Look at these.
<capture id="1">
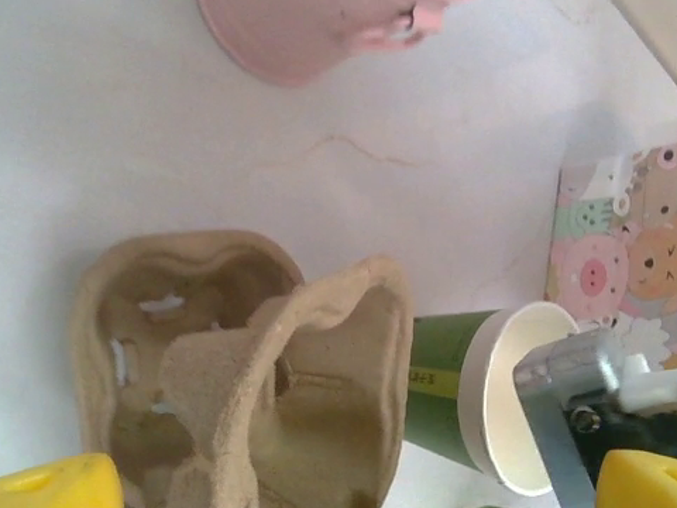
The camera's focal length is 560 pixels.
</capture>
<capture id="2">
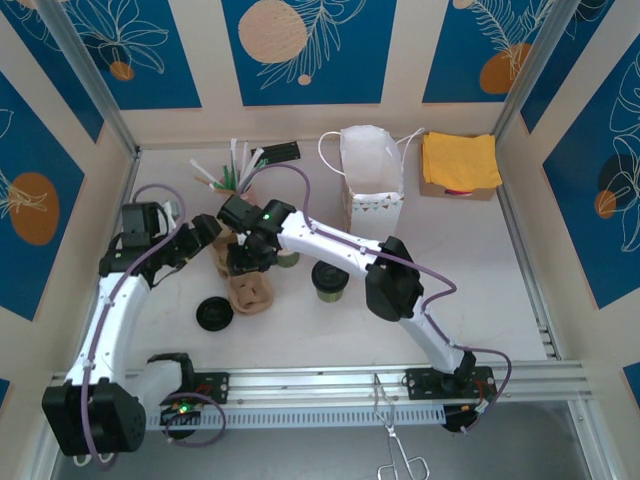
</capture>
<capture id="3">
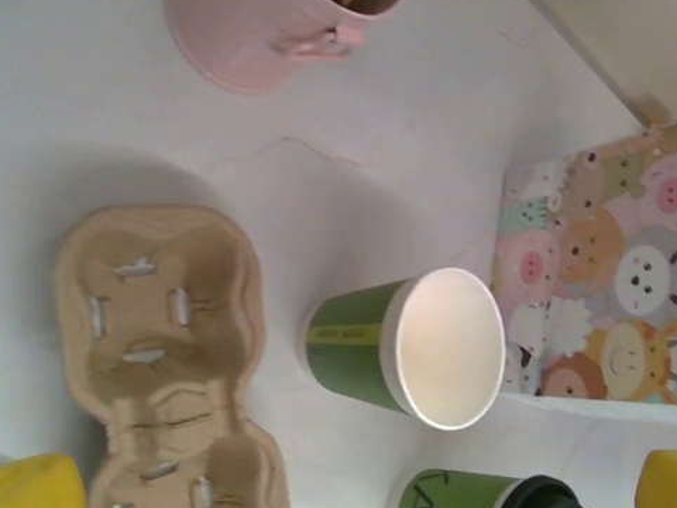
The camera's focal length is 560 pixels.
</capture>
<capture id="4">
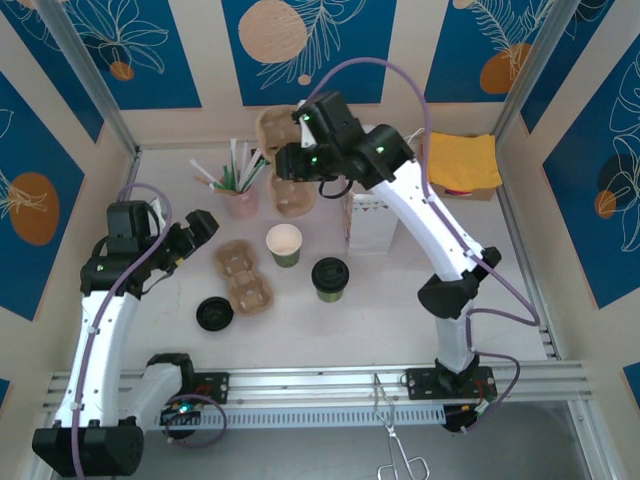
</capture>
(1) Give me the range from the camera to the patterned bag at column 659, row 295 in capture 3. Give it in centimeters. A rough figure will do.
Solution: approx. 37 cm
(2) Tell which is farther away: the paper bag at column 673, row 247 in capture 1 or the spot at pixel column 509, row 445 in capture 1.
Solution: the paper bag at column 673, row 247 in capture 1
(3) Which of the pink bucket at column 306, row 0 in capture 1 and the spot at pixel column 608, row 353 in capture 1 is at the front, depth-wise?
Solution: the spot at pixel column 608, row 353 in capture 1
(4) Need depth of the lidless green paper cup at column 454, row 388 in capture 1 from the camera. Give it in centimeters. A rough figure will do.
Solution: approx. 24 cm
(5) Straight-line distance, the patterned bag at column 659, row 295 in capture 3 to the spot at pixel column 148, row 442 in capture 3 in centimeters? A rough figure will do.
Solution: approx. 33 cm
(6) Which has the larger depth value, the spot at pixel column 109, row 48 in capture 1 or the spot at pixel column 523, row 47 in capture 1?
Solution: the spot at pixel column 523, row 47 in capture 1
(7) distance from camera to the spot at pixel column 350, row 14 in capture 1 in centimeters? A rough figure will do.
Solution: approx. 23 cm
